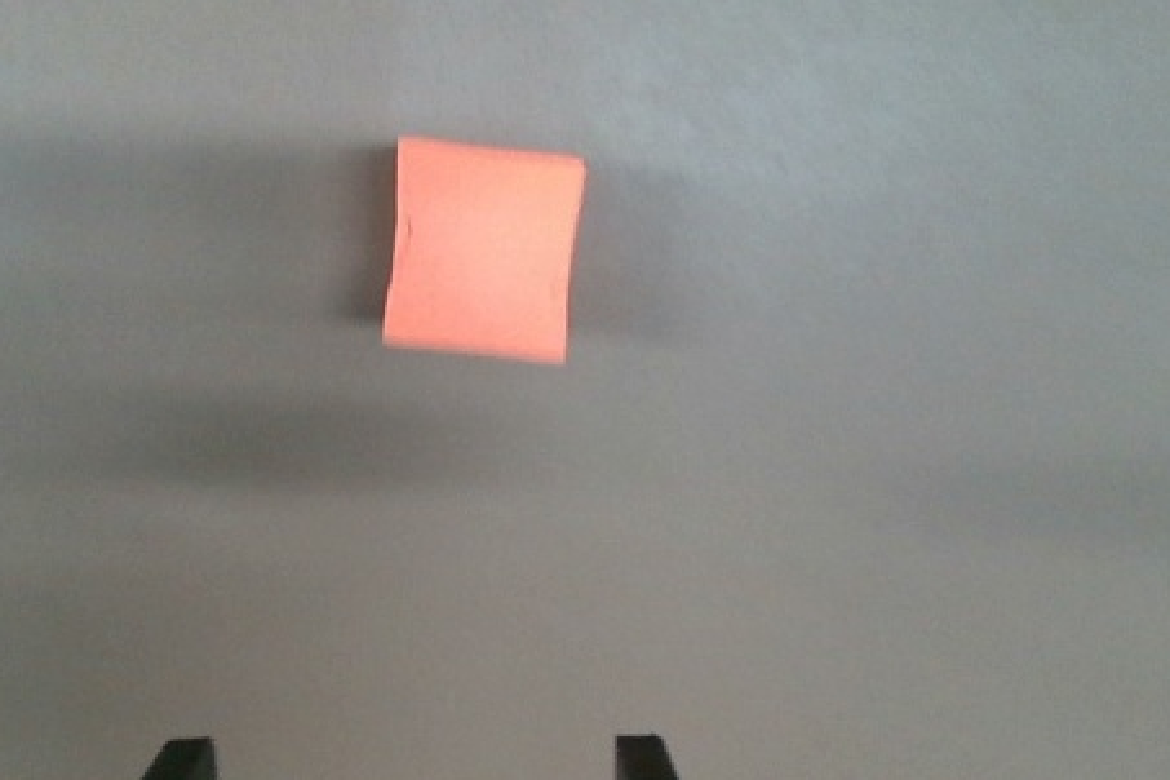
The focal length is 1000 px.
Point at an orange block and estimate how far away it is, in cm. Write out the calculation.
Location: (484, 215)
Opposite edges: (470, 352), (493, 149)
Apparent size = √((493 − 470)² + (352 − 149)²) = 204 px
True size ≈ 6.6 cm
Distance = focal length × true size / apparent size = 1000 × 6.6 / 204 = 32.4 cm
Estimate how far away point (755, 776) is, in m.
0.422
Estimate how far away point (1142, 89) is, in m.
0.351
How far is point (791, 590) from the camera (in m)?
0.401
